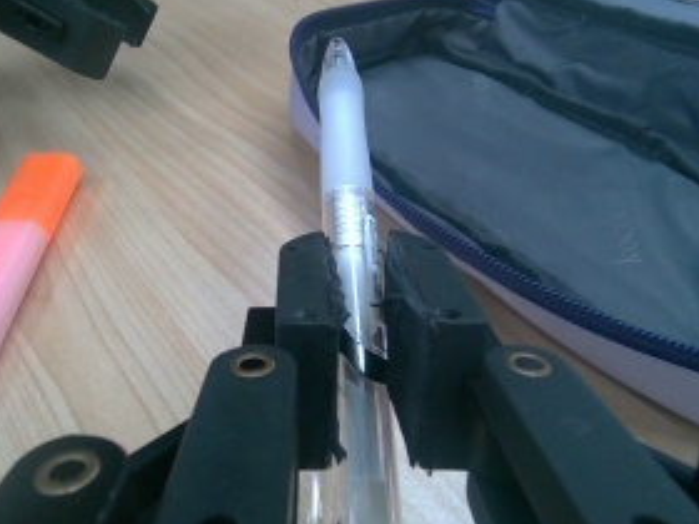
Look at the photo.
Measure the straight-line distance from the open grey pencil case located at column 582, row 160 to the spot at pixel column 265, row 410. Use cm. Leave out the unit.
19.8
Of the spot at pixel column 108, row 36 and the spot at pixel column 570, row 126, which one is farther from the camera?
spot at pixel column 570, row 126
The spot at pixel column 388, row 193: more than 30 cm from the lens or not? Reply YES or NO.
NO
Which is closest to the camera between the open grey pencil case located at column 582, row 160 and the spot at pixel column 265, row 410?
spot at pixel column 265, row 410
How far is the spot at pixel column 570, row 126 to the spot at pixel column 388, row 193? Use cm. Leave out the unit.
11.2
Does the spot at pixel column 575, row 118 appear closer to the camera than the spot at pixel column 645, row 368 in this picture? Reply YES or NO.
NO
Q: distance between the spot at pixel column 645, row 368 and the spot at pixel column 108, row 36? Use cm. Leave out the unit.
20.4
What's the z-distance of the spot at pixel column 43, row 185 from the camera? Use cm. Leave out the unit.
20.7
